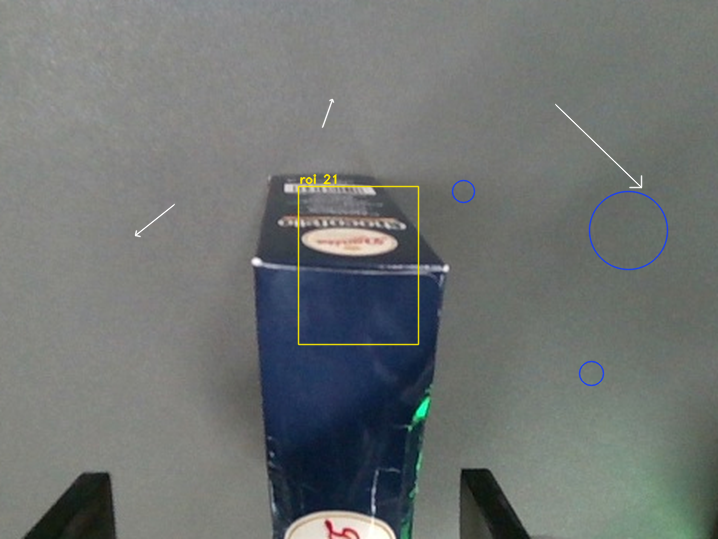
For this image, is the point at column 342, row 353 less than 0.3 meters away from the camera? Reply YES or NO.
YES
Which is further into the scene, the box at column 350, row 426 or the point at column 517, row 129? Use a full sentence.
Comparing the box at column 350, row 426 with the point at column 517, row 129, the object at greater depth is the point at column 517, row 129.
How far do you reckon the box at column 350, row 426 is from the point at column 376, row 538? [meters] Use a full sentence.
The box at column 350, row 426 and the point at column 376, row 538 are 0.030 meters apart.
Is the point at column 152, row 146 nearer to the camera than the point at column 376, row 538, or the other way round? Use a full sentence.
Comparing the point at column 376, row 538 with the point at column 152, row 146, the nearer to the camera is the point at column 376, row 538.
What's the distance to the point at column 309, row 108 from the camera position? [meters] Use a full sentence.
The point at column 309, row 108 is at a depth of 0.231 meters.
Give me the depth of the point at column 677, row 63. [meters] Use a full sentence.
Looking through the camera, the point at column 677, row 63 is about 0.242 meters away.
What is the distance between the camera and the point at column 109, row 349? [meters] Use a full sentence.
The point at column 109, row 349 has a depth from the camera of 0.254 meters.
